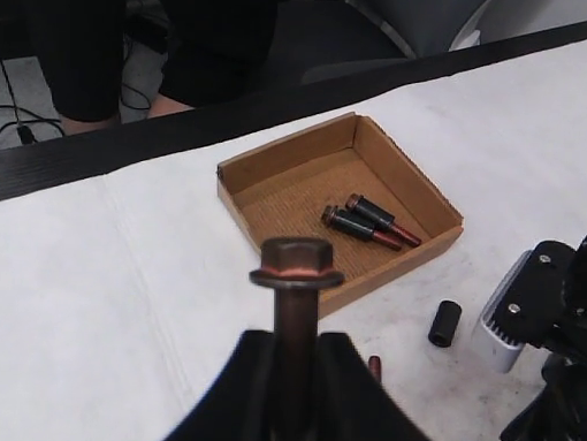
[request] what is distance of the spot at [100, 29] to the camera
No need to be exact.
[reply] 89 cm.
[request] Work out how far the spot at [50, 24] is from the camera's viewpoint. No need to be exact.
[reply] 87 cm.
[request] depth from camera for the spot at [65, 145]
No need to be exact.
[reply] 53 cm.
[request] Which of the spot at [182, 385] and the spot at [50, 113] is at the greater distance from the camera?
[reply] The spot at [50, 113].
